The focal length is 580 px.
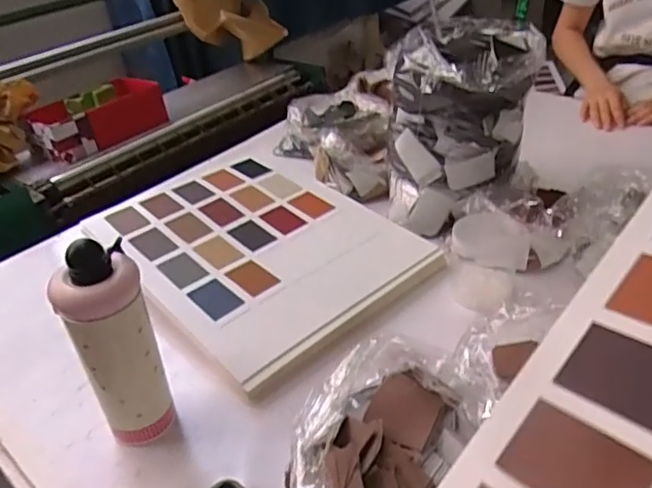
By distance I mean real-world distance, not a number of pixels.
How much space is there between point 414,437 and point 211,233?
0.457m

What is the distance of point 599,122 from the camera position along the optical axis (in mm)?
1135

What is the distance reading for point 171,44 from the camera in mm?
1953

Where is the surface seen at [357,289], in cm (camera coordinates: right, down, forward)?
(4.3, 6.1, 77.5)

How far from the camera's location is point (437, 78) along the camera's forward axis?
0.773 metres

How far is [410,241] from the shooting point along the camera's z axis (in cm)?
85.0

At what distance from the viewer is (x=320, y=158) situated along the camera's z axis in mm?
998

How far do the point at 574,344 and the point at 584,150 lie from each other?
0.915 meters

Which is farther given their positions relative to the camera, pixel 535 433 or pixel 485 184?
pixel 485 184

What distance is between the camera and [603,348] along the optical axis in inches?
13.44

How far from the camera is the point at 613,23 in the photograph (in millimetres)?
1224

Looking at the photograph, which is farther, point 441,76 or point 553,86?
point 553,86

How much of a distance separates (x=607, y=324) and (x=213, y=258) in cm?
57.3

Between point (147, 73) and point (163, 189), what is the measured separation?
1.100 metres

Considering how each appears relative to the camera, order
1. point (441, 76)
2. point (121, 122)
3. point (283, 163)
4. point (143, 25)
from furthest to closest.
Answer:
point (143, 25)
point (121, 122)
point (283, 163)
point (441, 76)

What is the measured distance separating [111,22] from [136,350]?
1.591 m

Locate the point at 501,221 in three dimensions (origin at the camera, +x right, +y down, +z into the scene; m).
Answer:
(0.227, -0.029, 0.743)

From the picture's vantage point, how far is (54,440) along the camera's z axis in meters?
0.637

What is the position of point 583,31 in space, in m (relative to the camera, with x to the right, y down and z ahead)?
(0.583, -0.481, 1.306)

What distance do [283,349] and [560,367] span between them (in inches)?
15.88

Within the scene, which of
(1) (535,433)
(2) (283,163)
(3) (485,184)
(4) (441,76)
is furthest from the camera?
(2) (283,163)

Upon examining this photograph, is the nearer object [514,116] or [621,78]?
[514,116]

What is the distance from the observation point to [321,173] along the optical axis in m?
1.007
